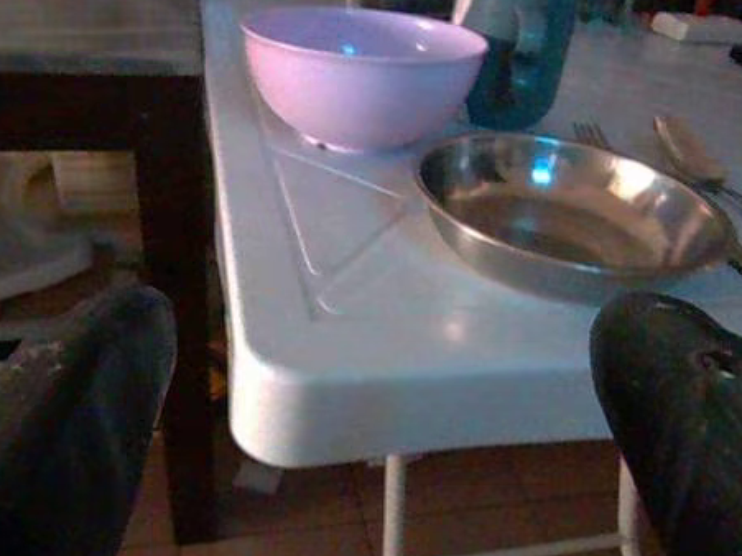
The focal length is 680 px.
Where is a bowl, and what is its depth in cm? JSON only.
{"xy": [364, 81], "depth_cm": 33.7}
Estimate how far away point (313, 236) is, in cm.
31.8
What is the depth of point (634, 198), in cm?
34.0
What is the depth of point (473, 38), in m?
0.41
